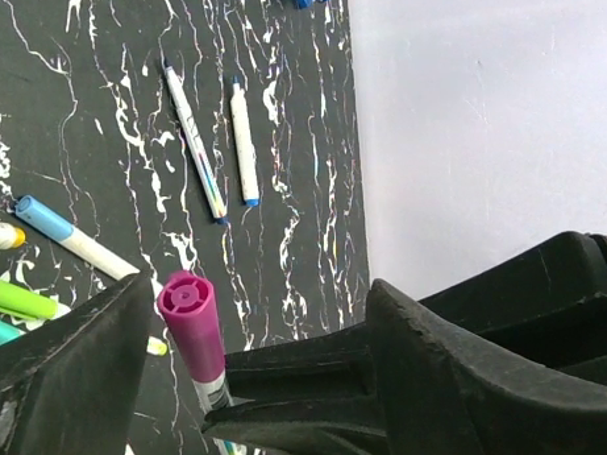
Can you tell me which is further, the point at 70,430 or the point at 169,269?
the point at 169,269

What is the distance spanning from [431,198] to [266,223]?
32.9cm

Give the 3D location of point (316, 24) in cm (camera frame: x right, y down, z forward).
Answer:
(1.5, -23.2, 59.0)

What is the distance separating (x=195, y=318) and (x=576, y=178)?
0.67m

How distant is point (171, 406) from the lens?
37.1 cm

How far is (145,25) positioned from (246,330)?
0.27m

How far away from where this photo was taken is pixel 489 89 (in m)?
0.68

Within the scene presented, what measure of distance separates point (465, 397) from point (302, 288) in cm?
49.0

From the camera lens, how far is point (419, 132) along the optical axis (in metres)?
0.72

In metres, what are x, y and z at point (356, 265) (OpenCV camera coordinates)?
(0.071, 0.052, 0.720)

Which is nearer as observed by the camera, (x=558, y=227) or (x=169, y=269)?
(x=169, y=269)

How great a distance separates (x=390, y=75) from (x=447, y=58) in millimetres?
76

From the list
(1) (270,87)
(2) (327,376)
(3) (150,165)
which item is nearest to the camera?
(2) (327,376)

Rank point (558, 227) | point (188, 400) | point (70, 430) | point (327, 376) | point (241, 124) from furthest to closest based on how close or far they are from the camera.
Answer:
point (558, 227)
point (241, 124)
point (188, 400)
point (327, 376)
point (70, 430)

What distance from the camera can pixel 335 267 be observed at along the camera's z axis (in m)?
0.65

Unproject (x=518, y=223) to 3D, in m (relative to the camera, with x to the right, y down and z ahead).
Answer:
(0.283, -0.005, 0.706)

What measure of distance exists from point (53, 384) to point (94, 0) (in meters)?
0.29

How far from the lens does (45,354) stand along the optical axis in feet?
0.28

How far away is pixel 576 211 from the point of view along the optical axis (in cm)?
67.7

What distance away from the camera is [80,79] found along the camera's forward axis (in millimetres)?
293

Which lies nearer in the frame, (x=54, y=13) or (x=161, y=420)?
(x=54, y=13)

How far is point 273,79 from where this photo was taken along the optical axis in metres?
0.50

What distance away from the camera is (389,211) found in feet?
2.51
